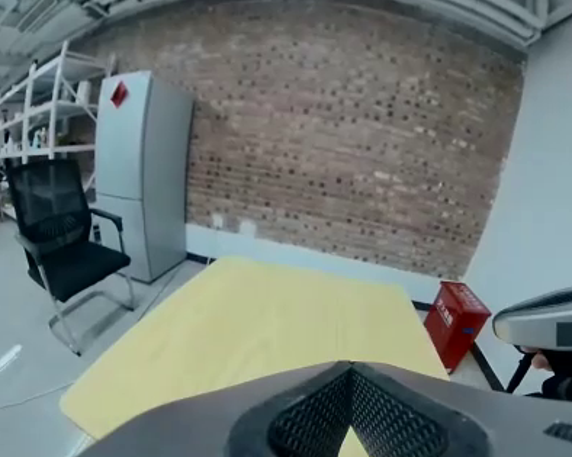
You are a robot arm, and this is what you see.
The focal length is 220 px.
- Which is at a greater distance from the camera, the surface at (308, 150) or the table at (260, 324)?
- the surface at (308, 150)
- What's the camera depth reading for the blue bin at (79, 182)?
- There isn't a blue bin in this view.
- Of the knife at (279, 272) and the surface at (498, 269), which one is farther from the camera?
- I don't see a knife.
